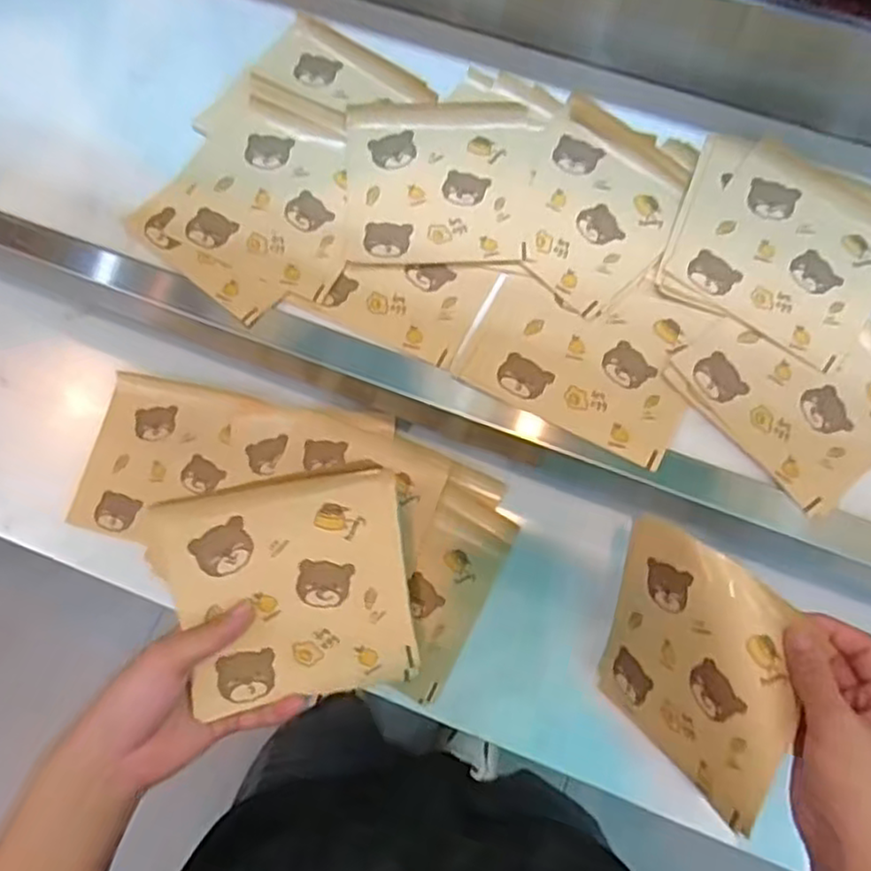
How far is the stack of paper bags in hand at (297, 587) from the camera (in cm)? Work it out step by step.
Opposite edges: (151, 567), (399, 513)
Physical size ≈ 16.2 cm
Size in the image = √((399 - 151)² + (567 - 513)²) = 254 px
Focal length ≈ 710 px
Distance = focal length × physical size / size in the image = 710 × 16.2 / 254 = 45.3 cm
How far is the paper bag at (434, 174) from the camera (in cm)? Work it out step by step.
Opposite edges: (346, 180), (531, 180)
Physical size ≈ 14.6 cm
Size in the image = 531 - 346 = 185 px
Distance = focal length × physical size / size in the image = 710 × 14.6 / 185 = 56.0 cm
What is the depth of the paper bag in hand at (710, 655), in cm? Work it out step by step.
Opposite edges: (637, 517), (747, 836)
Physical size ≈ 21.4 cm
Size in the image = √((747 - 637)² + (836 - 517)²) = 337 px
Distance = focal length × physical size / size in the image = 710 × 21.4 / 337 = 45.1 cm
